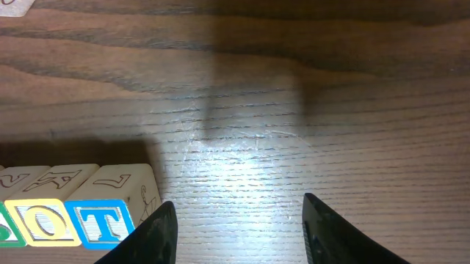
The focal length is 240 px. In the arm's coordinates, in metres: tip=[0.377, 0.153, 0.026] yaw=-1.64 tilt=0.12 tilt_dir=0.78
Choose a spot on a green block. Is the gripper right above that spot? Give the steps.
Green block: at (12, 239)
Spot straight below the gripper: (238, 173)
Offset right in the image ~ -0.111 m
Offset up in the image ~ -0.027 m
Image right, in the arm's axes = (cos(yaw), sin(yaw)) = (cos(-1.64), sin(-1.64)) = (-0.069, -0.998)
Image up, in the arm's axes = (-sin(yaw), cos(yaw)) = (0.998, -0.069)
Move = offset right * image right + offset up * image up = -0.111 * (-0.069, -0.998) + (-0.027) * (0.998, -0.069) = (-0.019, 0.113) m
Target = tip + move = (0.377, 0.153) + (-0.019, 0.113) = (0.358, 0.266) m
Distance to move = sqrt((-0.019)**2 + 0.113**2) = 0.115 m
Lined up (within 0.02 m)? 0.115 >= 0.02, so no
